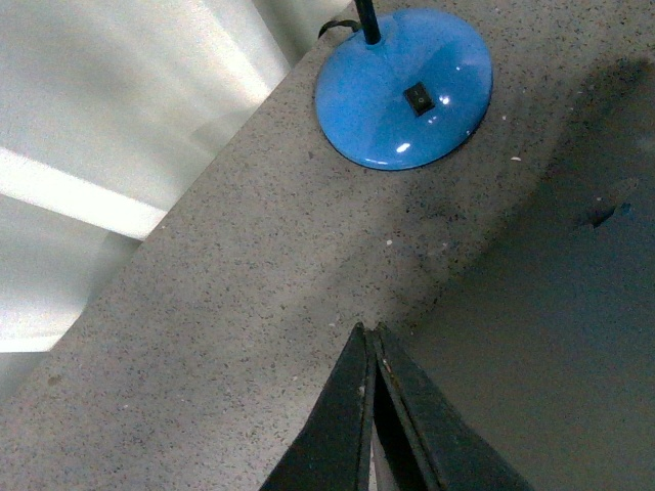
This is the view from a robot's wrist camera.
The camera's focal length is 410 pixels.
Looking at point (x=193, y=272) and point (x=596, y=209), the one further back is point (x=193, y=272).
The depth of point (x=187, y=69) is 31.3 cm.
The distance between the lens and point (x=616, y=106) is 27.4 cm.
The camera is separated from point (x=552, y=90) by 29.2 cm.
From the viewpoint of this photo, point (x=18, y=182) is 25.9 cm away.
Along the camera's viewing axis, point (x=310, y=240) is 32.4 cm out.
